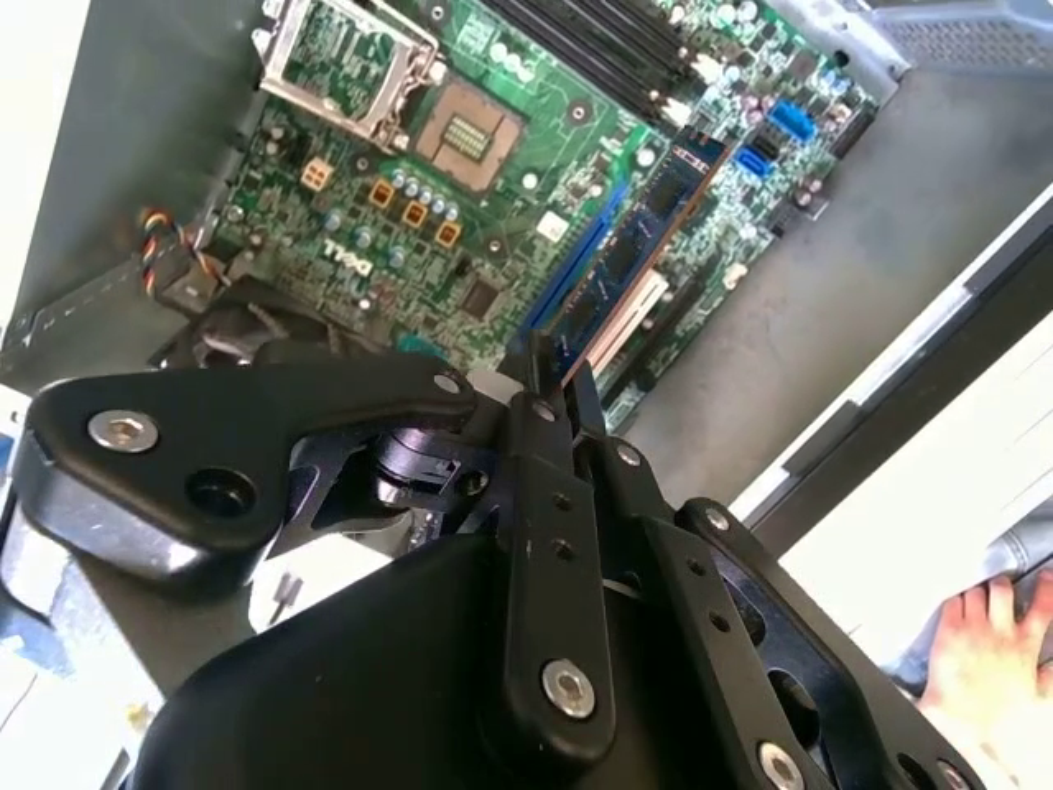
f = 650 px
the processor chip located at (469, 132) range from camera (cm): 30.7
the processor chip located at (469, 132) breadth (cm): 3.9
